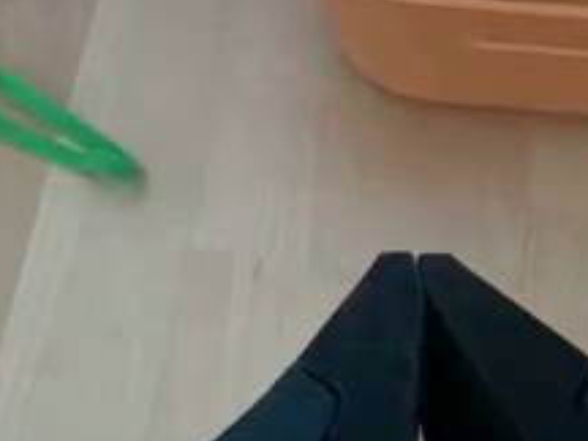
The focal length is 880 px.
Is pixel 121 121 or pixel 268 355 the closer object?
pixel 268 355

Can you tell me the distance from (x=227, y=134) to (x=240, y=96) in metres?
0.013

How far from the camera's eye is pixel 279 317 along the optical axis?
24.6 centimetres

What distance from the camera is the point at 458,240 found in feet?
0.816

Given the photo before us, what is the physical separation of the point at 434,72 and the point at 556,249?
0.204ft

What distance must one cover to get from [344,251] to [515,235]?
0.048 m

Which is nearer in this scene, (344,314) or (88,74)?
(344,314)

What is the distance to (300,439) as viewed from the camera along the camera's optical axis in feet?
0.208

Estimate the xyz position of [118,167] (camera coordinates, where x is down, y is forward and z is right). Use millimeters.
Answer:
(-16, 260, -52)

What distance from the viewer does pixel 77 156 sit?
26.2 centimetres

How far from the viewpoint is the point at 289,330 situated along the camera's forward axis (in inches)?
9.65

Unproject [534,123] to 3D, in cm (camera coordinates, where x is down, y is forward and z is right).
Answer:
(-2.9, 25.7, 7.1)

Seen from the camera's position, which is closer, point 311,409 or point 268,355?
point 311,409

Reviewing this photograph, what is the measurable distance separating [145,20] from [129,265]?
3.13 inches

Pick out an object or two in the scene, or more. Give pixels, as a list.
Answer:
- green band (36, 118)

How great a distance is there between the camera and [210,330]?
0.809ft

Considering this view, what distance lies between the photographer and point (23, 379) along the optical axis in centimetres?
24.7

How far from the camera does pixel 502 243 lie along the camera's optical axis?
0.811 ft
